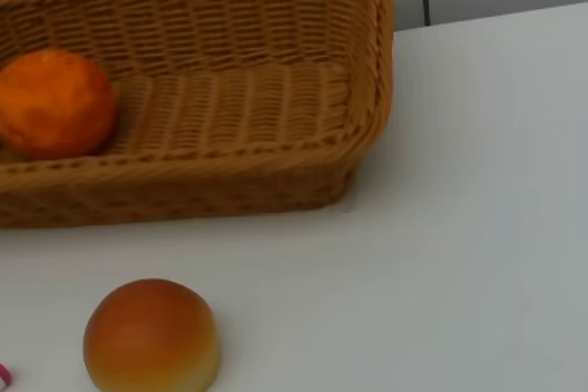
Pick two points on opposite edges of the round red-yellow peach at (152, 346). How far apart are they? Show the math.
True size ≈ 6.6 cm
Endpoints: (84, 346), (221, 346)
Size in pixels = 221 - 84 = 137 px
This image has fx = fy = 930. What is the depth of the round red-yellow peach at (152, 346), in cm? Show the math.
Distance from the camera = focal length × true size / size in pixels = 930 × 6.6 / 137 = 44.8 cm
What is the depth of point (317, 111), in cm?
60.3
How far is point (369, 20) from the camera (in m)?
0.562
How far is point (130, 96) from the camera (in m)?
0.645
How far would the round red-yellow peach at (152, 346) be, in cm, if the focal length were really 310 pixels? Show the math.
Distance from the camera = focal length × true size / size in pixels = 310 × 6.6 / 137 = 14.9 cm
